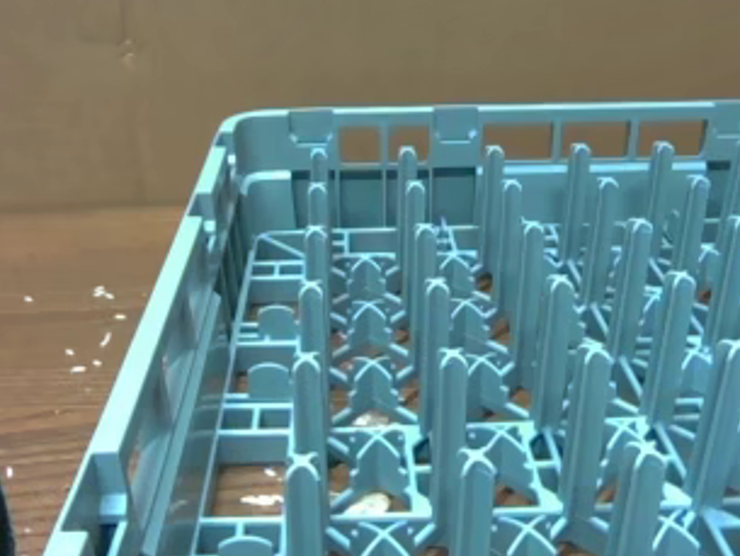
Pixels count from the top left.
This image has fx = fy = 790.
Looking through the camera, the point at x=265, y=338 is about 42.9 cm away.
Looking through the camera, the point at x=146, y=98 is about 58.7 cm away.
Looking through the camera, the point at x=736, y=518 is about 31.7 cm away.
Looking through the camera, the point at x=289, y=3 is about 55.7 cm away.
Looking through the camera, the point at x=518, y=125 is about 51.0 cm away.
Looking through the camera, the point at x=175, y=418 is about 28.7 cm away.
